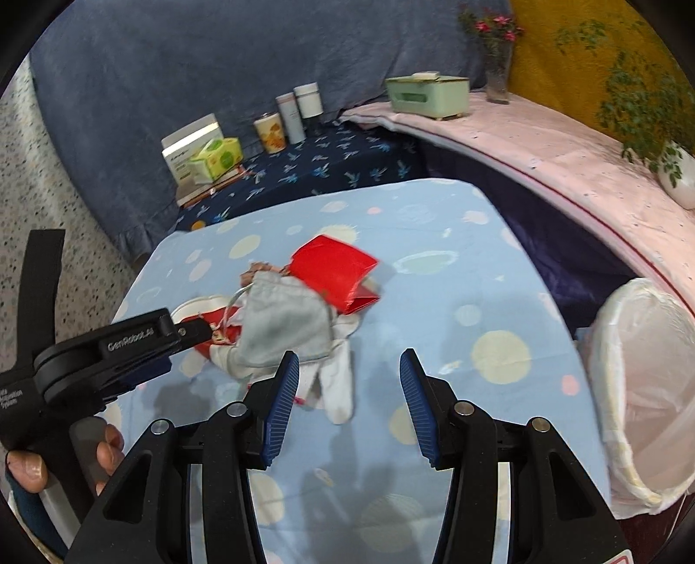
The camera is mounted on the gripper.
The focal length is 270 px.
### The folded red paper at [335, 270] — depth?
24.2 centimeters

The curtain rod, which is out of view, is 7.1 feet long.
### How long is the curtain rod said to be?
7.1 feet

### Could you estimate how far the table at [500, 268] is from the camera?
25.7 centimeters

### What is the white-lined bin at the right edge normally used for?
It is used for collecting rubbish.

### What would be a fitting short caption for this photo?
Gripper above a cluttered tabletop pile

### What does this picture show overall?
A black two-jawed gripper reaches over a table with a spotted light blue cloth, where a small pile of cloth items and a shiny red object lies, with household items on covered surfaces behind.

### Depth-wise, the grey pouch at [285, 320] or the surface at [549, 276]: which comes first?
the grey pouch at [285, 320]

